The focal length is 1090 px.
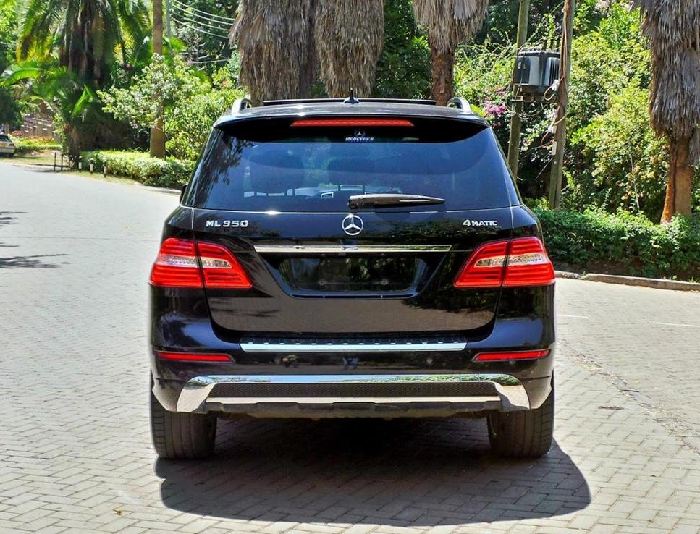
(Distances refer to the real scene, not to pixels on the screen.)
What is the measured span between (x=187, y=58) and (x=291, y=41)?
4674cm

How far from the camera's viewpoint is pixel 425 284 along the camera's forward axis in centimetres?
494

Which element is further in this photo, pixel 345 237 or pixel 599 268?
pixel 599 268

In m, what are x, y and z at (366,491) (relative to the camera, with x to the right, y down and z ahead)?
(0.08, 1.07, 5.23)

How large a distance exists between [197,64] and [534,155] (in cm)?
4918

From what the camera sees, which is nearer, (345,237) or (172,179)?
(345,237)

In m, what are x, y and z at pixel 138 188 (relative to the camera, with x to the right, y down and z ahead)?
(-7.16, -2.66, 37.06)

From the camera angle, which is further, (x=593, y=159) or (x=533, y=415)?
(x=593, y=159)

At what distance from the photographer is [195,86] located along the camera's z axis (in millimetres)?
40009

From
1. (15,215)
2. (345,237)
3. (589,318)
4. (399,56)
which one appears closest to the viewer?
(345,237)

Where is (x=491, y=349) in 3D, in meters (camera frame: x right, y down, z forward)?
(0.64, 0.37, 4.93)

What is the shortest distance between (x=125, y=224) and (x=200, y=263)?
17234 mm

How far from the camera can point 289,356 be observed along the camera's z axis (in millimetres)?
4849

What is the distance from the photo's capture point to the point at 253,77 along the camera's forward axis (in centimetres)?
2831

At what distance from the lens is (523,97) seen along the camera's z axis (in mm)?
20242

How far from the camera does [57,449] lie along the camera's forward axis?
5.95m

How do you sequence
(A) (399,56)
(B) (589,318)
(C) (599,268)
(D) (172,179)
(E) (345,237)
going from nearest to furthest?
1. (E) (345,237)
2. (B) (589,318)
3. (C) (599,268)
4. (A) (399,56)
5. (D) (172,179)

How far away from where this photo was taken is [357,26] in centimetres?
2495

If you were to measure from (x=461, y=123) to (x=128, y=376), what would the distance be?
371 cm

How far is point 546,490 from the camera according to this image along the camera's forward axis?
208 inches

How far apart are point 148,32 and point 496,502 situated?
160ft

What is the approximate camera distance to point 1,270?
14.2 metres

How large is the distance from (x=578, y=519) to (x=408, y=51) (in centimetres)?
2443
